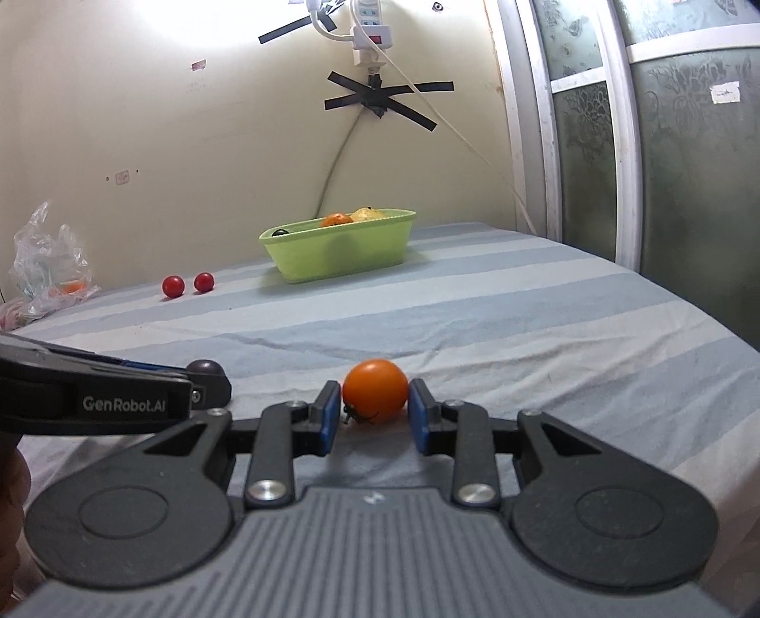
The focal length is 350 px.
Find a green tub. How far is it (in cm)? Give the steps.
Pixel: (340, 250)
Edges: (271, 257), (410, 231)
Span in the image = sqrt((410 - 271)**2 + (257 - 231)**2) = 141 px
True span ~ 14.7 cm
Depth = focal length * true span / span in the image = 350 * 14.7 / 141 = 36.5 cm
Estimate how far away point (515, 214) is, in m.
0.633
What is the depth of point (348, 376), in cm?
13.7
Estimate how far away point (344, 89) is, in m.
0.522
